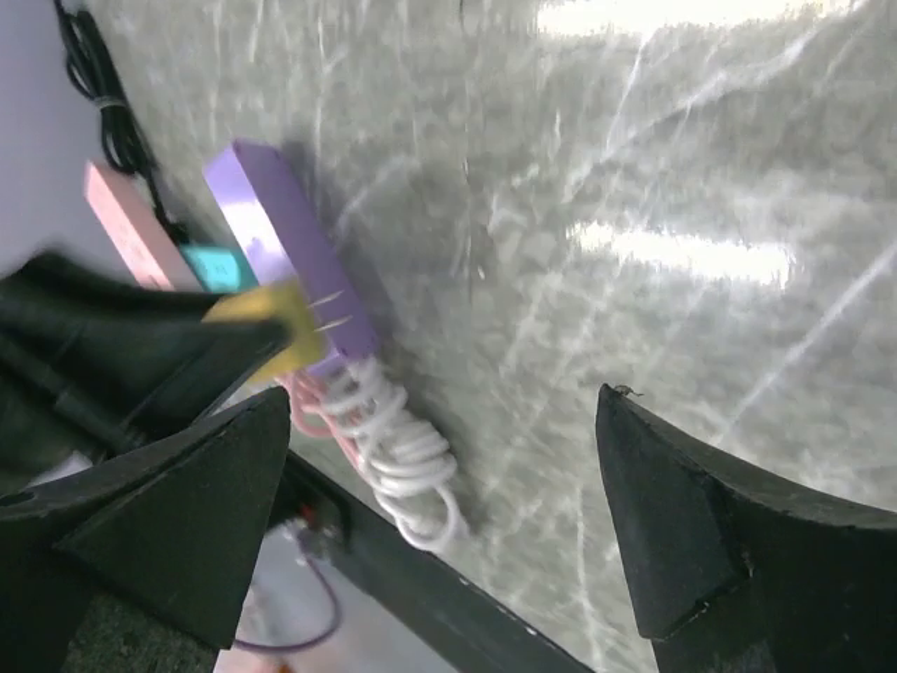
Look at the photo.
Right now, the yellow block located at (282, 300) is 13.2 centimetres from the gripper tips.
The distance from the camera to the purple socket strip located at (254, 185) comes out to 35.6 centimetres.
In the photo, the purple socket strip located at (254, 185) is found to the left of the gripper.
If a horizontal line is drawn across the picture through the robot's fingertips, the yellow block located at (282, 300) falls above it.
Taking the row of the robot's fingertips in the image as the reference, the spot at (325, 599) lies below it.
